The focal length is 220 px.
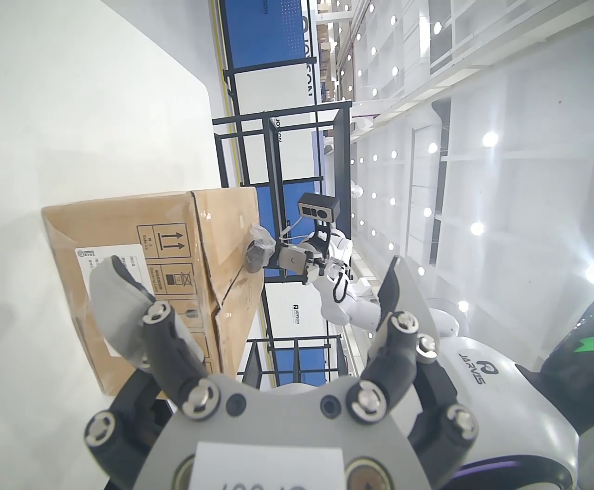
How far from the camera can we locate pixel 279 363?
11.841 feet

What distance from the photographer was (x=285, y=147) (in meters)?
2.933

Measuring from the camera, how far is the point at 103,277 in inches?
3.02

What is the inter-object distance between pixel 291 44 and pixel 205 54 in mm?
1093

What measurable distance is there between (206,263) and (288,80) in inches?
128.14

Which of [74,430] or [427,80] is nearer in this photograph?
[74,430]

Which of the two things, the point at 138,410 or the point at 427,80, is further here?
the point at 427,80

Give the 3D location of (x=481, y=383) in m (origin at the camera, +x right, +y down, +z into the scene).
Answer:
(0.337, 0.229, 0.352)

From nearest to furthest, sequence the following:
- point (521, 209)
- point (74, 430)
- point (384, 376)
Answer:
point (384, 376), point (74, 430), point (521, 209)

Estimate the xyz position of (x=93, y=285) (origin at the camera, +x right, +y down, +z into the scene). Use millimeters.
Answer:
(-67, 13, 75)

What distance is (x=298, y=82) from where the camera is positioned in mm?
2691

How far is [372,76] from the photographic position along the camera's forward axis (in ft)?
16.345

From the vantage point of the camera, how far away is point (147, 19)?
127.9 cm

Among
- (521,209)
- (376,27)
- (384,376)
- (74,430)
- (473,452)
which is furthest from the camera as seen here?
(376,27)

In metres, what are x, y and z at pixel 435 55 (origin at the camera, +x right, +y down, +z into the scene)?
(2.694, -3.449, 3.658)

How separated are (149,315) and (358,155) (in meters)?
7.559

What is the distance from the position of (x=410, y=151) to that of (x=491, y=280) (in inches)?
132.41

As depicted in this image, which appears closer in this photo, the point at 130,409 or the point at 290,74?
the point at 130,409

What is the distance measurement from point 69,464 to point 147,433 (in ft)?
0.900

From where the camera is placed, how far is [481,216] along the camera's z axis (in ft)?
13.224

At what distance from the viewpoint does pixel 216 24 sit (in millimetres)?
2368

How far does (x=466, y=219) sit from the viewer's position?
4.351m

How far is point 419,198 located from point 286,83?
169.43 inches
